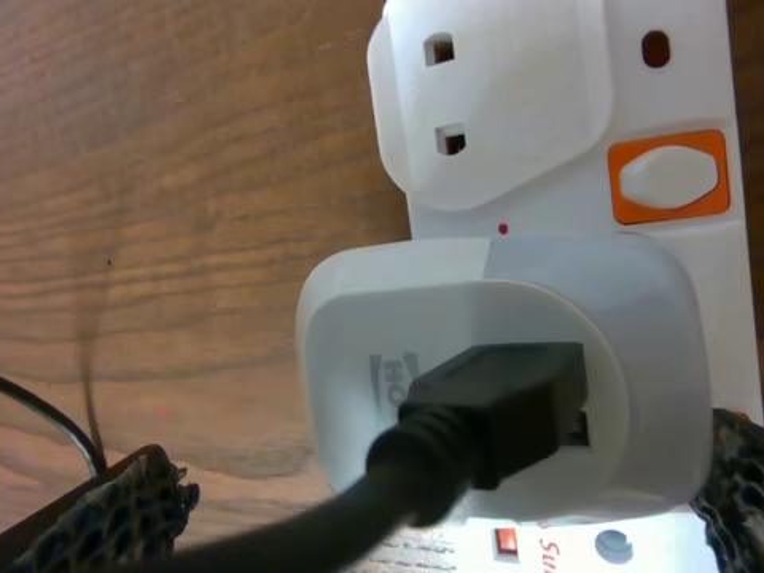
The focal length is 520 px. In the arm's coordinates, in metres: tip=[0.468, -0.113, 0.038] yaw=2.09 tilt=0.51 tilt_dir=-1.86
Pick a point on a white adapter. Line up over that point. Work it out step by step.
White adapter: pixel (556, 102)
Spot straight below the gripper: (480, 403)
Offset right in the image ≈ 0.023 m
Offset up in the image ≈ 0.068 m
Image right, in the arm's axes = (cos(yaw), sin(yaw)) = (cos(2.09), sin(2.09)) = (-0.496, 0.868)
Image up, in the arm's axes = (-sin(yaw), cos(yaw)) = (-0.868, -0.496)
Move = offset right × image right + offset up × image up = 0.023 × (-0.496, 0.868) + 0.068 × (-0.868, -0.496) = (-0.070, -0.014) m
New position = tip + move = (0.468, -0.113) + (-0.070, -0.014) = (0.398, -0.127) m
Distance to move = √((-0.070)² + (-0.014)²) = 0.071 m
Already lined up (within 0.02 m)? 0.071 ≥ 0.02, so no
